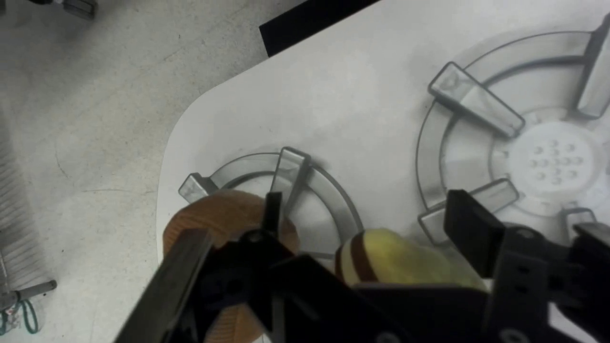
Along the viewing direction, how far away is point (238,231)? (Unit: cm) about 16.4 cm
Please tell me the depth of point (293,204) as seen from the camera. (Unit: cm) about 22.9 cm
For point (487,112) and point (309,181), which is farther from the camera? point (309,181)
